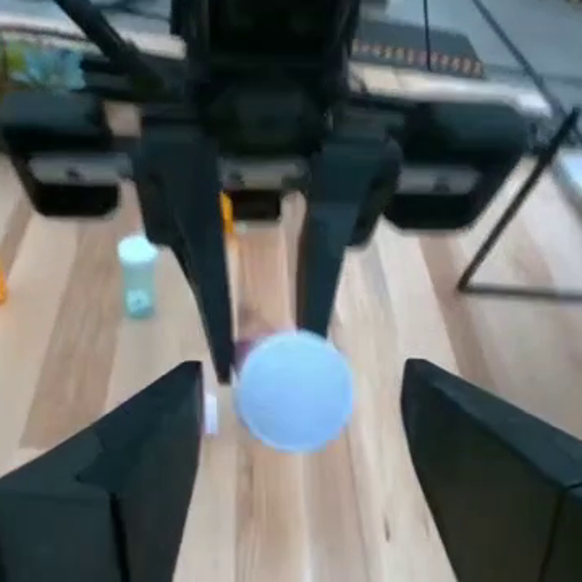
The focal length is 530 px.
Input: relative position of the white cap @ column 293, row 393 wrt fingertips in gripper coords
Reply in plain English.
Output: Relative to the jaws and in their own frame, the white cap @ column 293, row 393 is 0.003 m left, 0.004 m down and 0.003 m forward.
